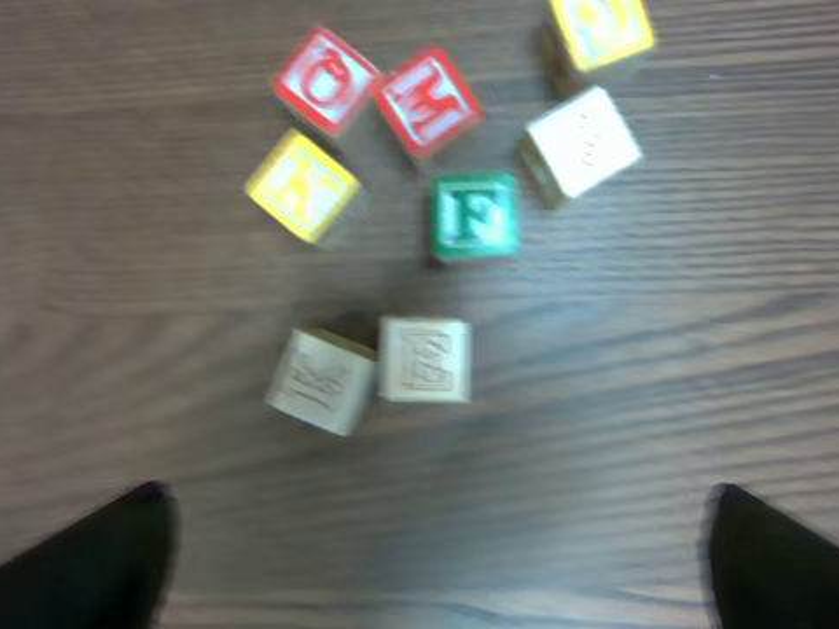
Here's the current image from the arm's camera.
If you removed whichever of the green-print cube at pixel 474,198 or the red-printed cube at pixel 327,79 is further left in the image, which would remain?
A. the green-print cube
B. the red-printed cube
A

If you rotated the image a full 360 degrees, which side of the green-print cube at pixel 474,198 would the yellow-topped cube at pixel 303,186 be on, right or left?
A. right
B. left
B

If the photo were flipped upside down, which of the green-print cube at pixel 474,198 or the red-printed cube at pixel 327,79 would end up nearer the bottom edge?
A. the green-print cube
B. the red-printed cube
B

Which direction, left or right, would the yellow-topped cube at pixel 303,186 travel in this view if relocated to the gripper's other side?
A. right
B. left
A

